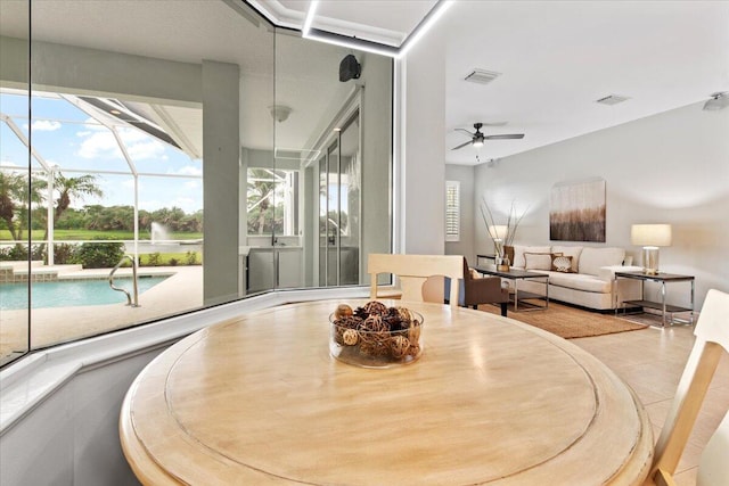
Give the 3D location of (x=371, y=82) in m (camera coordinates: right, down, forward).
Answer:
(0.05, -1.15, 2.67)

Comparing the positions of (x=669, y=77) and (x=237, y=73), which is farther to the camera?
(x=669, y=77)

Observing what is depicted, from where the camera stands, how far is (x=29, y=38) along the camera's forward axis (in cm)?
115

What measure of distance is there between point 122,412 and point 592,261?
621cm

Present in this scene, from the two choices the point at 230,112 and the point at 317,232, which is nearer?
the point at 230,112

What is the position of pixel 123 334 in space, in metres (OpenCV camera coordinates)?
(-0.90, 0.34, 1.38)

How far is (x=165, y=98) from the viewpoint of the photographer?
5.91ft

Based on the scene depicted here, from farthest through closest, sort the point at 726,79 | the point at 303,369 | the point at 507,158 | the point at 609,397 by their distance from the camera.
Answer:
the point at 507,158
the point at 726,79
the point at 303,369
the point at 609,397

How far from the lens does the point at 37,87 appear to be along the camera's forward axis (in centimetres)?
117

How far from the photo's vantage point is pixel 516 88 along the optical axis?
405cm

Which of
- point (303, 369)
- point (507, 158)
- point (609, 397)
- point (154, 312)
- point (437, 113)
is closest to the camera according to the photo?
point (609, 397)

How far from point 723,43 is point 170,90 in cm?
422

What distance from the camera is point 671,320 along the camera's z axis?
4.41 metres

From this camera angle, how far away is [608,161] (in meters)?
5.60

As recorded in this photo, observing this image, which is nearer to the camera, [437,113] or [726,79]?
[437,113]

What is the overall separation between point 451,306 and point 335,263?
1453 millimetres

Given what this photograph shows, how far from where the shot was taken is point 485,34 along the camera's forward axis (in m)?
2.91

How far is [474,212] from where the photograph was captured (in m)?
8.59

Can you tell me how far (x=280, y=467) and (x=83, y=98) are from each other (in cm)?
151

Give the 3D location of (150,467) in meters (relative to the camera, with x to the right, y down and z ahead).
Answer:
(-0.29, 0.30, 0.50)

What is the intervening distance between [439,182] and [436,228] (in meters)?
0.31

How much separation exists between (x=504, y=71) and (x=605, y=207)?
330cm

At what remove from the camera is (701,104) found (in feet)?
14.6
